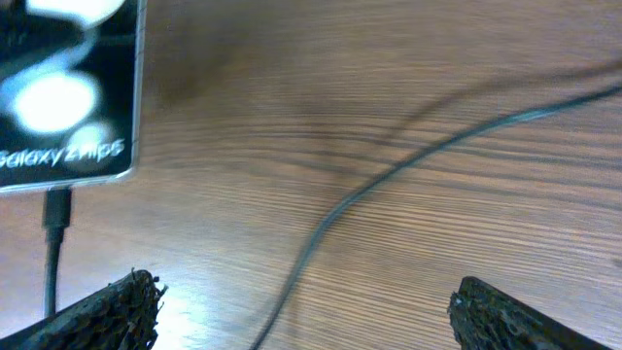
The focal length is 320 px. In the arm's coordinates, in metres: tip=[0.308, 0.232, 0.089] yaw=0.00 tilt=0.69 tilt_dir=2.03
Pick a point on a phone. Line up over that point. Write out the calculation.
Phone: at (70, 49)
Going straight down, the gripper lands at: (366, 261)
Gap right in the picture ≈ -0.136 m
Gap up in the picture ≈ 0.110 m
Picture right, in the arm's axes = (cos(yaw), sin(yaw)) = (cos(0.00), sin(0.00)) = (1.000, 0.000)
Picture up, in the arm's axes = (-sin(yaw), cos(yaw)) = (0.000, 1.000)
Move = gap right · picture right + gap up · picture up = -0.136 · (1.000, 0.000) + 0.110 · (0.000, 1.000) = (-0.136, 0.110) m
New position = tip + move = (0.308, 0.232) + (-0.136, 0.110) = (0.172, 0.342) m
Length of the move = √((-0.136)² + 0.110²) = 0.175 m
Lined up to begin with (within 0.02 m)? 0.175 ≥ 0.02, so no
